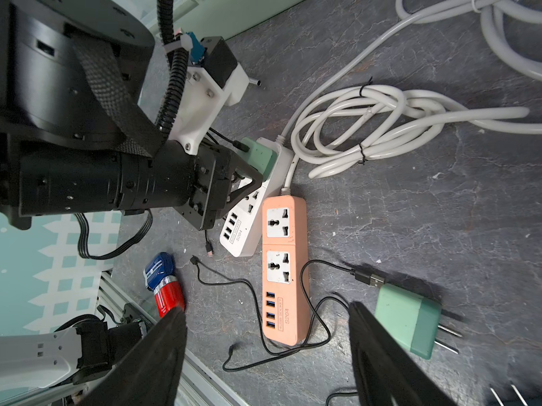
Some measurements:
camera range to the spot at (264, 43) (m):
0.376
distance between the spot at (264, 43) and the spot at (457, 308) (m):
0.415
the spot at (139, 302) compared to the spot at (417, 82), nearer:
spot at (417, 82)
